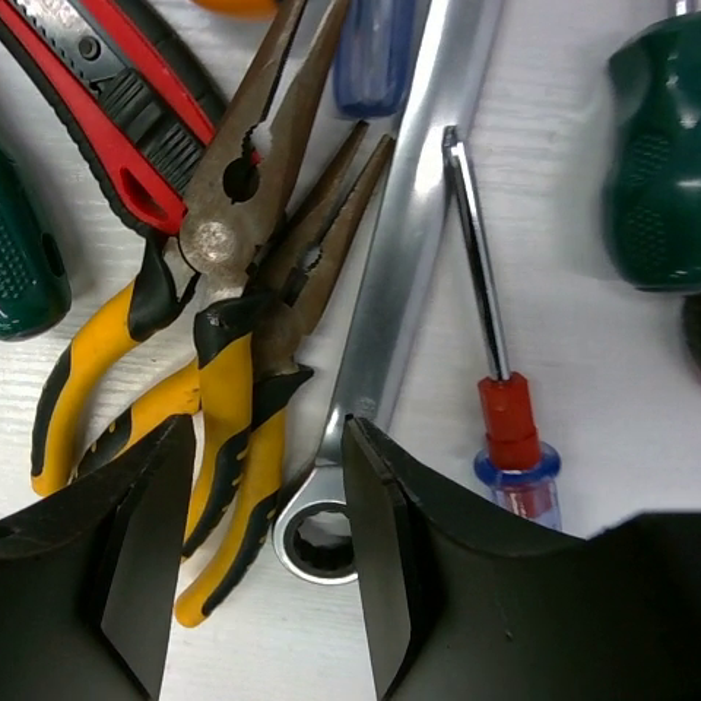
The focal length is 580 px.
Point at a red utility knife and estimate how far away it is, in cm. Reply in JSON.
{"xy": [139, 105], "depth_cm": 13.3}
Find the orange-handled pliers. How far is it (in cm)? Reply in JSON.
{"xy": [301, 269], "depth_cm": 15.4}
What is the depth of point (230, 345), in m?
0.137
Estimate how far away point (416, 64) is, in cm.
14.0
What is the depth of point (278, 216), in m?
0.131
